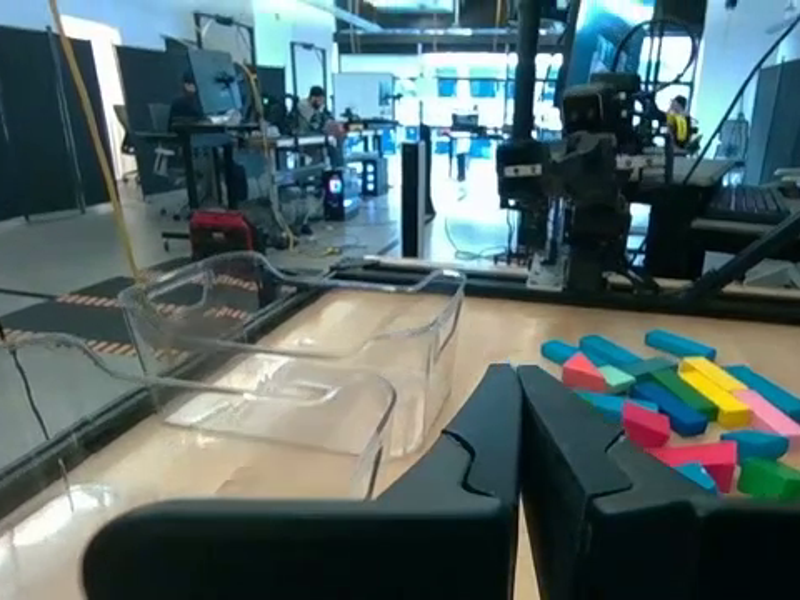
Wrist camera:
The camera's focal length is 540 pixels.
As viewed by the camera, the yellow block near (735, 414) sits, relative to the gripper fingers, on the right.
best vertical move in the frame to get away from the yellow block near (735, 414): up
